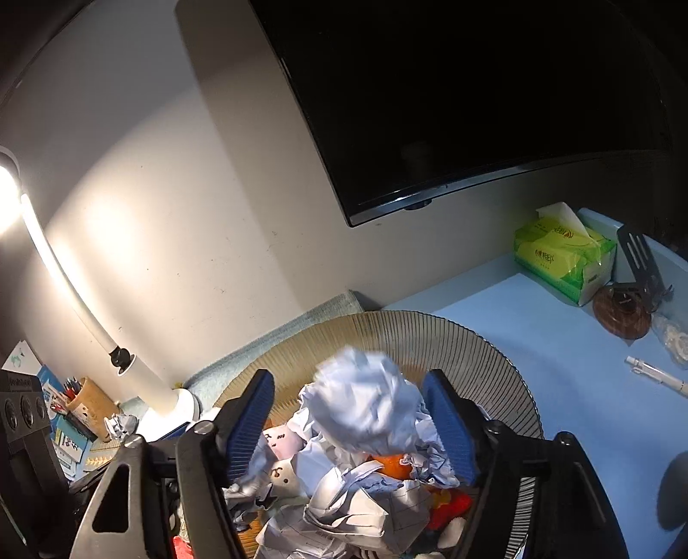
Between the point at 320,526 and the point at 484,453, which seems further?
the point at 320,526

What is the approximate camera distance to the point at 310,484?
15.3 cm

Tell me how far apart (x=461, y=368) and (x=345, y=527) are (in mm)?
143

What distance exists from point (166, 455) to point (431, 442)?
0.14 meters

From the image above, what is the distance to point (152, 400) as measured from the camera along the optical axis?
1.002 feet

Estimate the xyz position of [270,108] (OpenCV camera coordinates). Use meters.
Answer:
(-0.084, -0.216, 0.224)

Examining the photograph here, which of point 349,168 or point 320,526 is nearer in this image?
point 320,526

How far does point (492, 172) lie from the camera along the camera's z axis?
0.19 metres

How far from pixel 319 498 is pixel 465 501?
0.291 ft

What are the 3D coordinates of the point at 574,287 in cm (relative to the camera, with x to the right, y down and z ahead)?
(26.8, -2.0, 22.8)

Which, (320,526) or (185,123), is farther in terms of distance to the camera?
(185,123)

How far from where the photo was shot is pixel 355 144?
171 mm

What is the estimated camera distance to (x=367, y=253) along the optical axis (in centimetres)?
33.5

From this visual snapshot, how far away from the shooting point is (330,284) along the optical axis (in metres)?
0.35

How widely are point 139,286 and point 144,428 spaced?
0.24m

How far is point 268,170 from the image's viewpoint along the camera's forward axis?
0.26m

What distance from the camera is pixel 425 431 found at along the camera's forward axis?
149 millimetres
